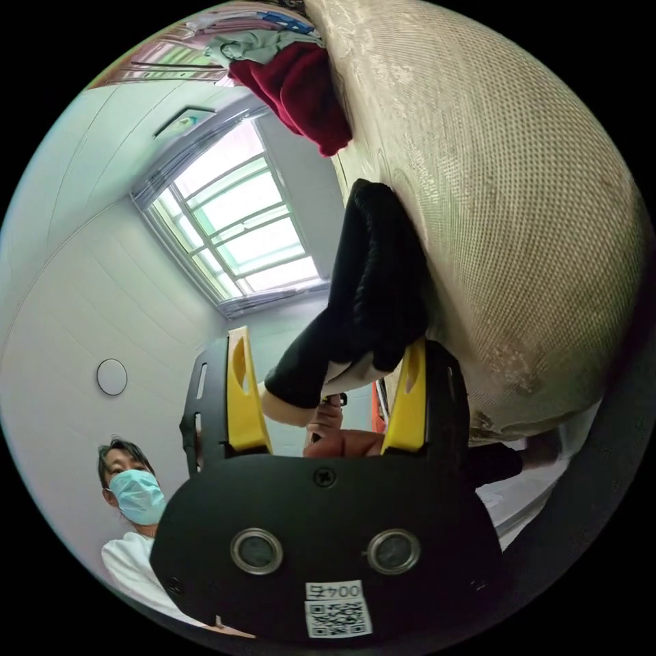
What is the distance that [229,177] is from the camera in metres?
2.02

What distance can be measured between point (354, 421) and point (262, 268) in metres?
3.32

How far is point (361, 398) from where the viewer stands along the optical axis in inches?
114.34

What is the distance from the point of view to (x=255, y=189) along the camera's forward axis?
2.27 metres

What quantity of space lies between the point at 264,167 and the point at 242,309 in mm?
3099

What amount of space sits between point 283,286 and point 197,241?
80.14 inches

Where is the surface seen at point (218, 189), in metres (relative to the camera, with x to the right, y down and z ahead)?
(-1.751, -2.257, 2.152)

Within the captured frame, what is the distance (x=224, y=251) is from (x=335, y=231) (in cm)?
219.6

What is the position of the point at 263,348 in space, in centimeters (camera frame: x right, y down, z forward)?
(-142.2, 28.5, 387.1)

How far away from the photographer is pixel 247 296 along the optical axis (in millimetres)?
4052

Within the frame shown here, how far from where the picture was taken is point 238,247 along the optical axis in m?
3.19

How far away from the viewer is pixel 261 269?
364.2 centimetres

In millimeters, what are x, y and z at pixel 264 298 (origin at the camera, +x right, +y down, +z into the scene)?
(-1491, -822, 4067)

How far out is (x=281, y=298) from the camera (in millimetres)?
4077

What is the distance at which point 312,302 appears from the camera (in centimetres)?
401.9

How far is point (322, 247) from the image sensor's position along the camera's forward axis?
3.14 m
